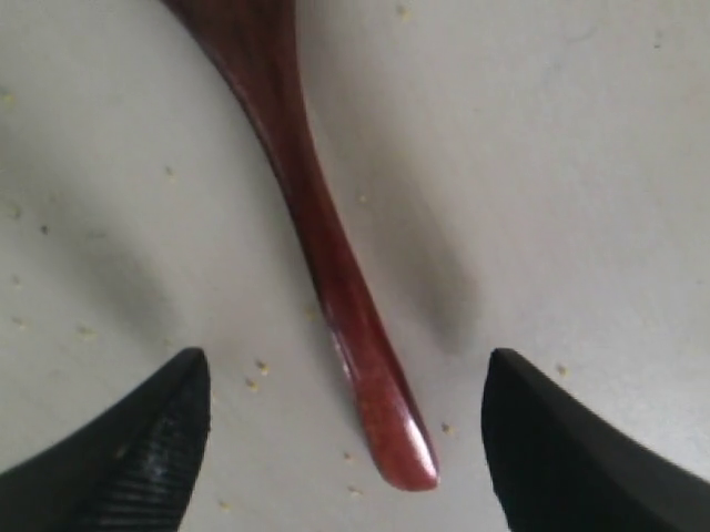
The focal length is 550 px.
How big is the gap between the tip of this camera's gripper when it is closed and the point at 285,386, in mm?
20

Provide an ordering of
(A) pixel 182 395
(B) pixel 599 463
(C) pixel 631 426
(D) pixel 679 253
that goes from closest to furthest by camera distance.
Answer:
(B) pixel 599 463
(A) pixel 182 395
(D) pixel 679 253
(C) pixel 631 426

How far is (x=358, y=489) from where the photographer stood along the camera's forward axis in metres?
0.15

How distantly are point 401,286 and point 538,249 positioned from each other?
0.100 feet

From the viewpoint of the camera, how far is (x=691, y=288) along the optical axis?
123 millimetres

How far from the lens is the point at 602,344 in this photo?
0.422ft

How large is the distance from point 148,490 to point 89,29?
0.08m

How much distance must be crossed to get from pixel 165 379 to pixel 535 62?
3.48 inches

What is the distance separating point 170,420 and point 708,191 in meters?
0.11

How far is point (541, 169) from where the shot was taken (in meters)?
0.11

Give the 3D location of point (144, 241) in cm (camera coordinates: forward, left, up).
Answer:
(11.5, 4.4, 0.0)

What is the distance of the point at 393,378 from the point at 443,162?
0.05 meters

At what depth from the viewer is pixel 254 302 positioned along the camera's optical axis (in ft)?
0.40

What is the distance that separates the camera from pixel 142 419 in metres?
0.09

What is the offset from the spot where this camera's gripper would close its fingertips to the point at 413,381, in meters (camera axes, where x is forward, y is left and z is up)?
(0.013, -0.015, -0.002)

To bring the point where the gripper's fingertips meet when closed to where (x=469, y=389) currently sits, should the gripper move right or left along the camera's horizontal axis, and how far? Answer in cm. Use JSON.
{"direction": "right", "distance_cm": 2.9}

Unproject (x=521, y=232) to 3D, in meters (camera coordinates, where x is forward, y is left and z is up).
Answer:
(0.116, -0.036, 0.002)

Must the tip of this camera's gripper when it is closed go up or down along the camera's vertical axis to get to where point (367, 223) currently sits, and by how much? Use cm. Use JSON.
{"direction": "up", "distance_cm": 3.6}

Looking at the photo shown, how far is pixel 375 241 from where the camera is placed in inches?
4.58

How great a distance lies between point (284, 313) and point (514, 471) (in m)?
0.06

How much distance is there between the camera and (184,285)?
0.12 metres

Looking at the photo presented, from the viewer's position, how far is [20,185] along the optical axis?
11.0cm

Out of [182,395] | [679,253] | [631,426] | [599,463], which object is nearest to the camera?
[599,463]

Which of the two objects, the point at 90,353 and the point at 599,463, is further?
the point at 90,353

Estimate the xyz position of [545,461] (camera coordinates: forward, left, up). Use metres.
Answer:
(0.089, -0.031, -0.035)

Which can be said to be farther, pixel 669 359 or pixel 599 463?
pixel 669 359

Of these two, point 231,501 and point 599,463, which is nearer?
point 599,463
